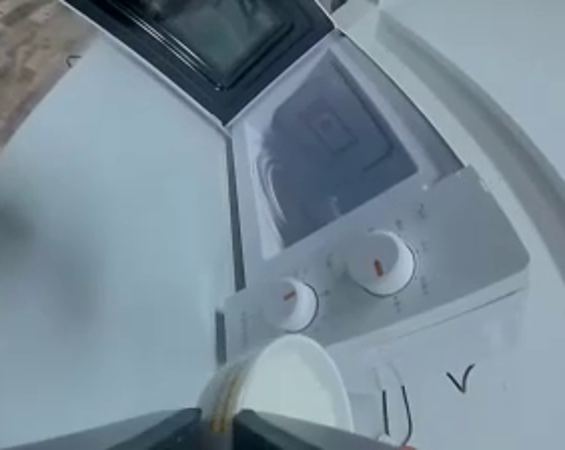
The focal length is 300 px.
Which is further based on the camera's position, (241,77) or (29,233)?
(241,77)

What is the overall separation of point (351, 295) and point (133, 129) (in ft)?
1.033

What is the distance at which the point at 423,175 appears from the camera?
9.93 inches

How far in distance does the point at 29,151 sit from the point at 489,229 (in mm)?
349

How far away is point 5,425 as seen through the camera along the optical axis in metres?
0.104

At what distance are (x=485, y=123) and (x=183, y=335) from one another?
5.707 feet

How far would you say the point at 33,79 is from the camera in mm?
1138

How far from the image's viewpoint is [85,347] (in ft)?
0.566

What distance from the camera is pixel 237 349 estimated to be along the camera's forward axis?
0.253 metres

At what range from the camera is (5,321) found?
0.444ft

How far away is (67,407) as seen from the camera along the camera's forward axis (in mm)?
140

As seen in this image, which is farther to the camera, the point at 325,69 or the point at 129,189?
the point at 325,69

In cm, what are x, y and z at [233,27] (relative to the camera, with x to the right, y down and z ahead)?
(-6.4, -30.5, 42.7)

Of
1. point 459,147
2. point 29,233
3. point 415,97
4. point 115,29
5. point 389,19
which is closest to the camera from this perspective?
point 29,233

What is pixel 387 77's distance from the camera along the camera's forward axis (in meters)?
0.326

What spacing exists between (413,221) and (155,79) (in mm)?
446

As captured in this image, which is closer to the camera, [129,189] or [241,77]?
[129,189]

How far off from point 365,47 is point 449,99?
990mm

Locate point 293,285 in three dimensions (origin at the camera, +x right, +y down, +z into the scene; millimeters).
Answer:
(9, 45, 226)

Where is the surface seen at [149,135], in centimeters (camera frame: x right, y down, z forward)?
(-16.6, -12.0, 36.1)

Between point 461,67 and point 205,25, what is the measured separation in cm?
161.3

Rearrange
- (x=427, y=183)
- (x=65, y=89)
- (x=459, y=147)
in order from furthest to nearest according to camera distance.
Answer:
(x=459, y=147)
(x=65, y=89)
(x=427, y=183)

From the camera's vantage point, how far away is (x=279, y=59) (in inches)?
17.88
